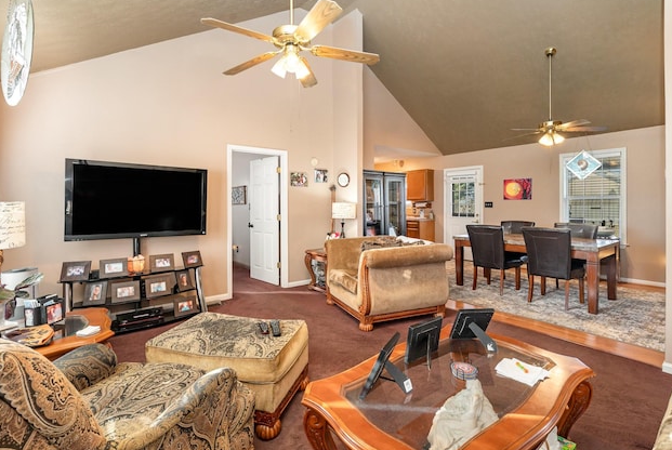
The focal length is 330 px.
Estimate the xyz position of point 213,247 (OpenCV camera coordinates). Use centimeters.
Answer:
(-155, 28, 415)

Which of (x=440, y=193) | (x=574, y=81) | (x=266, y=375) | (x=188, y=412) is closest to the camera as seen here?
(x=188, y=412)

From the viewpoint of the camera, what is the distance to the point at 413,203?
307 inches

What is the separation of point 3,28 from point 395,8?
4398mm

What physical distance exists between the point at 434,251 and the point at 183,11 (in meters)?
3.43

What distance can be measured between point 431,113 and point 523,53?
1.98m

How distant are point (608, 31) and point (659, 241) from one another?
3100 millimetres

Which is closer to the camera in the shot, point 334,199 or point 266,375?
point 266,375

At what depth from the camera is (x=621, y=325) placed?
3218 mm

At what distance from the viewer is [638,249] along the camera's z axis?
5.02m

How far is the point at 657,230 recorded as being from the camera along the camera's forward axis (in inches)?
191

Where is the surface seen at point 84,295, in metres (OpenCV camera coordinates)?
(-2.34, 0.66, 3.03)

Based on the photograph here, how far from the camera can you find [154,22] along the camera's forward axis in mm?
3133

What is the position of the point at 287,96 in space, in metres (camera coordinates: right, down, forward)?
(-0.71, -1.88, 4.79)

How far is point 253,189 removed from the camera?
5.42 m

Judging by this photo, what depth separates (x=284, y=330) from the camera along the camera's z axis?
207 cm

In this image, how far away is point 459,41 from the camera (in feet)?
15.6

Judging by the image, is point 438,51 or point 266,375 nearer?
point 266,375

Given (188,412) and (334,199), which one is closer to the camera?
(188,412)

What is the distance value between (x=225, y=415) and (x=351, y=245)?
2893 millimetres

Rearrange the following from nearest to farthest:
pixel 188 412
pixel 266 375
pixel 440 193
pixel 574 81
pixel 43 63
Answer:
pixel 188 412 < pixel 266 375 < pixel 43 63 < pixel 574 81 < pixel 440 193

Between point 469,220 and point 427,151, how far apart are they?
171 cm

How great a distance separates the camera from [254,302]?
163 inches
